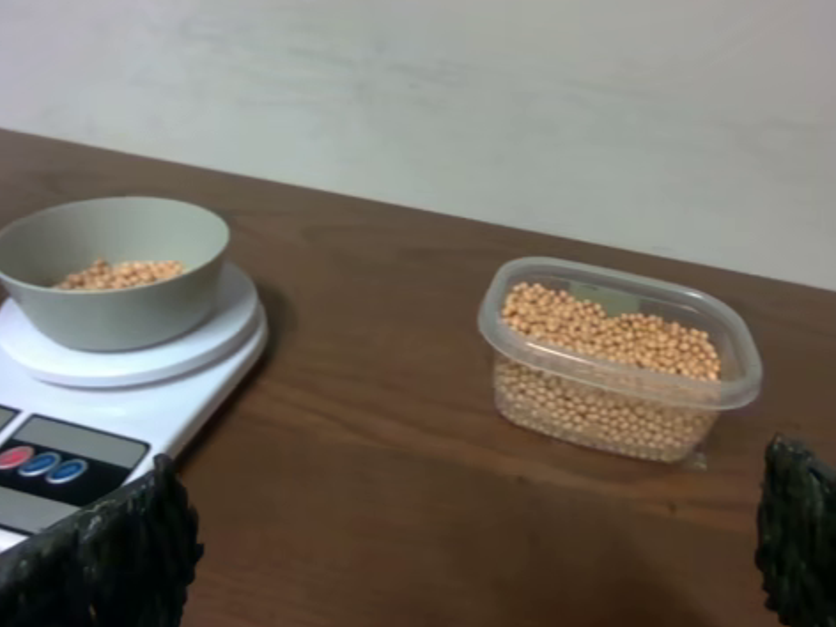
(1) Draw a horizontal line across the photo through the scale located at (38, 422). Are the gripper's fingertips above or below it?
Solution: Below.
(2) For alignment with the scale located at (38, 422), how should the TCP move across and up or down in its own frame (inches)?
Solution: 8.3 in to the left; 3.9 in down.
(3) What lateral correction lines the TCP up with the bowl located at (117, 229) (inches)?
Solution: 8.7 in to the left.
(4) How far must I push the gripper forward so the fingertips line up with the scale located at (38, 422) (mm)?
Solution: 160 mm.
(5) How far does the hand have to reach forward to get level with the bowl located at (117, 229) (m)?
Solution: 0.278 m.
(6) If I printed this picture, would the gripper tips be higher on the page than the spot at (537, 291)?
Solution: No.
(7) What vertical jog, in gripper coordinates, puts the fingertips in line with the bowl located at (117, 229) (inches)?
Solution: 1.4 in down.
